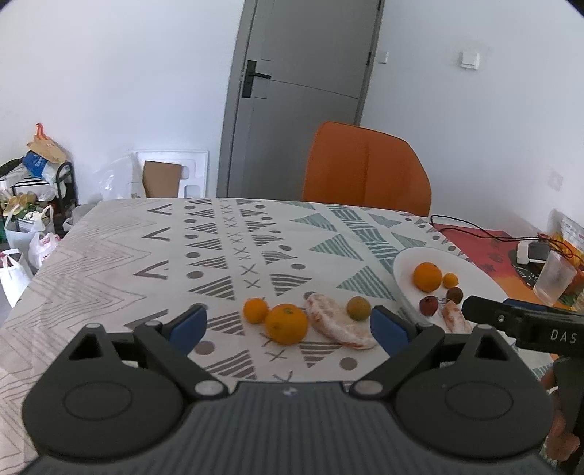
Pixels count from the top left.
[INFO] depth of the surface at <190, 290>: 27.6 centimeters
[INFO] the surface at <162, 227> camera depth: 38.0 centimeters
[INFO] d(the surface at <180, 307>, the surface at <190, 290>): 2.7 centimeters
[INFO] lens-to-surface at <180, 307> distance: 25.2 centimeters
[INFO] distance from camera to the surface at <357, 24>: 131.3 centimeters
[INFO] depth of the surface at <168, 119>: 137.8 centimeters
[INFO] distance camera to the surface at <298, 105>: 154.0 centimeters
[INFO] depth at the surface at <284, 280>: 32.0 centimeters
